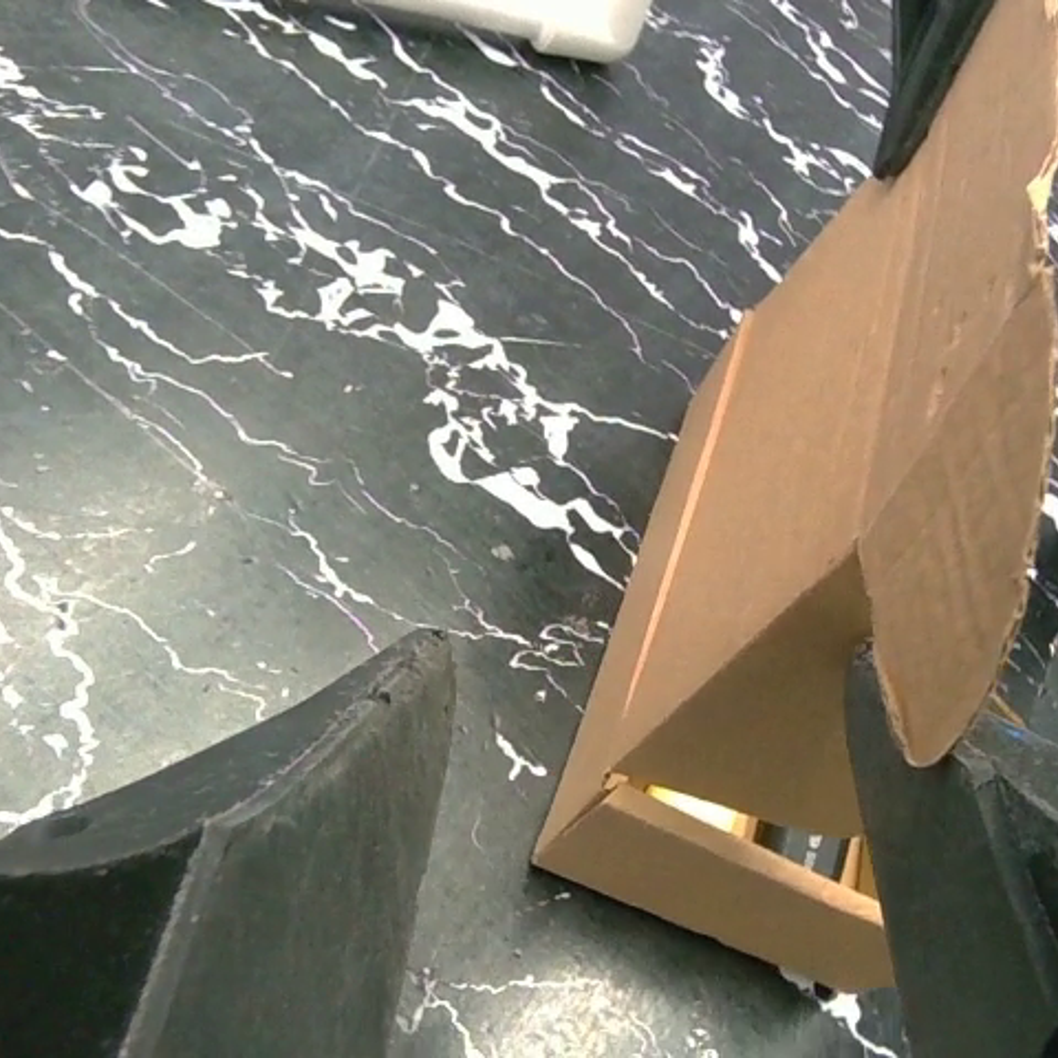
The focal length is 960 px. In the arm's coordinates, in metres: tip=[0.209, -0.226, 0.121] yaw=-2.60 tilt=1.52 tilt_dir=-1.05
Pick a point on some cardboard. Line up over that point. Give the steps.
Cardboard: pixel (838, 373)
Going straight down, the gripper lands at: (466, 857)
Error right in the picture ~ 0.037 m
Error up in the picture ~ 0.068 m
Picture right, in the arm's axes = (cos(yaw), sin(yaw)) = (cos(-2.60), sin(-2.60)) = (-0.857, -0.516)
Picture up, in the arm's axes = (-sin(yaw), cos(yaw)) = (0.516, -0.857)
Move = error right * picture right + error up * picture up = 0.037 * (-0.857, -0.516) + 0.068 * (0.516, -0.857) = (0.003, -0.077) m
New position = tip + move = (0.209, -0.226) + (0.003, -0.077) = (0.212, -0.303) m
Length of the move = sqrt(0.003**2 + (-0.077)**2) = 0.077 m
Lined up already (within 0.02 m)? 0.077 >= 0.02, so no
